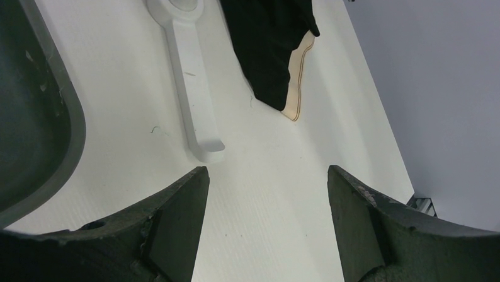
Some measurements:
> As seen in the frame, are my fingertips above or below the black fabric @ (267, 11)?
below
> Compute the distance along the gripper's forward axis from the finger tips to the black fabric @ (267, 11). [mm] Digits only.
314
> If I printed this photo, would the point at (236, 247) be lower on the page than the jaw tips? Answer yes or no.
yes
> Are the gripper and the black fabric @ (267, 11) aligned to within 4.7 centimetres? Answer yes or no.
no
